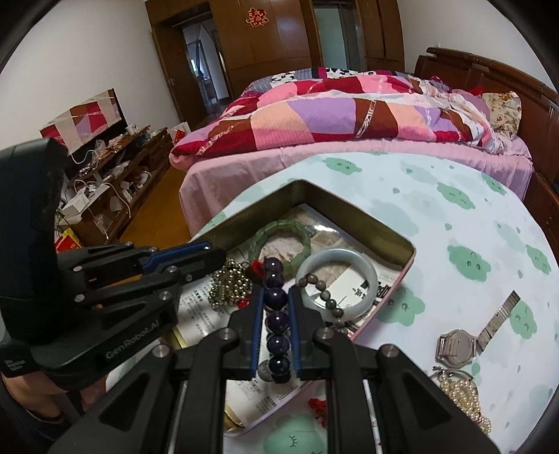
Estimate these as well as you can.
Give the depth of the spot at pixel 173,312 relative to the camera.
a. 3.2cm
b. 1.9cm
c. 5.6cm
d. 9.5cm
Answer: d.
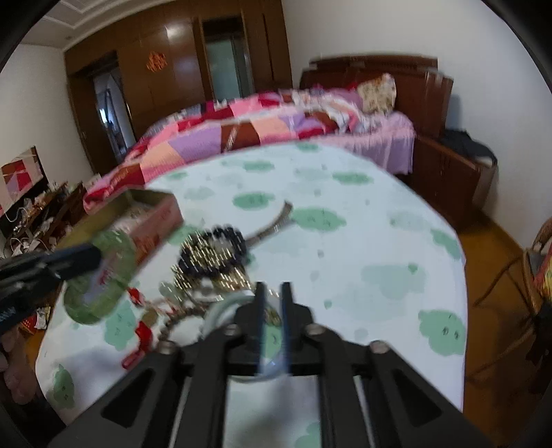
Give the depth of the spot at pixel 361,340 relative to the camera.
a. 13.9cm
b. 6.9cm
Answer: a.
